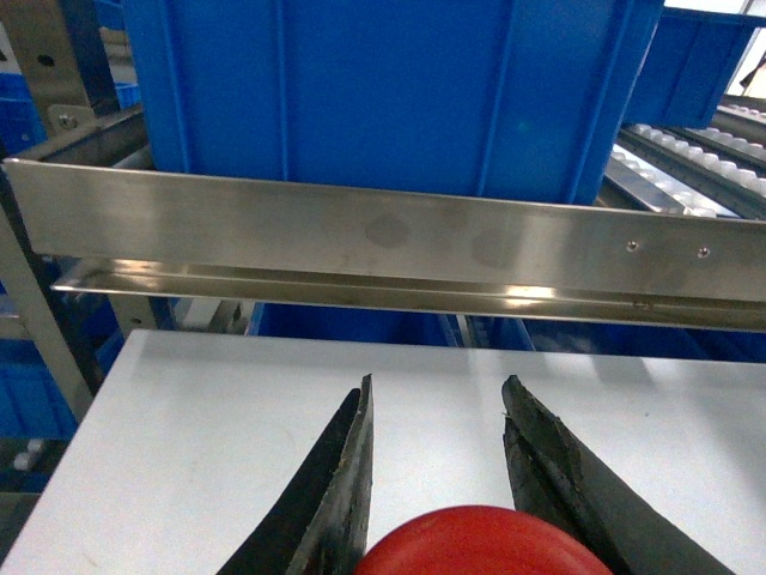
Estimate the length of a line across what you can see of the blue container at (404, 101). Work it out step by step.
Actual span ≈ 31.4 cm
Endpoints: (144, 101), (626, 101)
Span in pixels = 626 - 144 = 482 px
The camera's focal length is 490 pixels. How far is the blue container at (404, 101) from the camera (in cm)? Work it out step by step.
Distance from the camera = focal length * actual span / span in pixels = 490 * 31.4 / 482 = 31.9 cm
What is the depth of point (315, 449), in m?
0.08
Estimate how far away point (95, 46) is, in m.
0.42
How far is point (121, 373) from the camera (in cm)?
41.9
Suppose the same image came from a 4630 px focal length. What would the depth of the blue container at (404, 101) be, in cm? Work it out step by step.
Distance from the camera = focal length * actual span / span in pixels = 4630 * 31.4 / 482 = 301.6 cm
